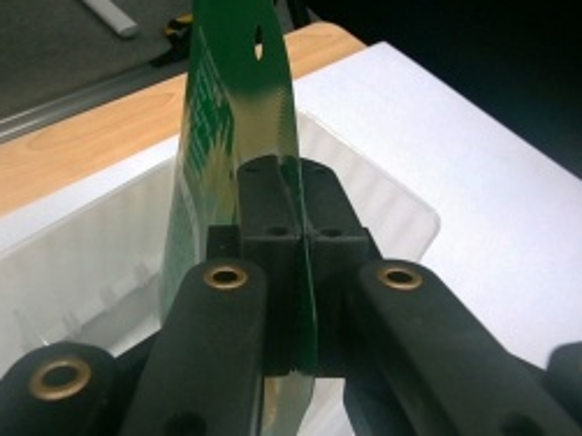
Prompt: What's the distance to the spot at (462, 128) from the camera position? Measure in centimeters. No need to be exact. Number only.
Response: 51

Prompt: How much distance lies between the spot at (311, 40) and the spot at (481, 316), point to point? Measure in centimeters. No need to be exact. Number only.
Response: 35

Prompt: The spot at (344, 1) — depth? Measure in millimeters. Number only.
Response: 1272

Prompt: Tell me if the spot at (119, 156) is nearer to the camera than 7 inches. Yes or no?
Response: No

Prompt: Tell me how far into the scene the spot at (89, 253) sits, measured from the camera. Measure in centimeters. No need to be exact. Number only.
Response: 24

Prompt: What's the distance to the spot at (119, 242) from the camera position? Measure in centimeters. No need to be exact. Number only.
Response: 26

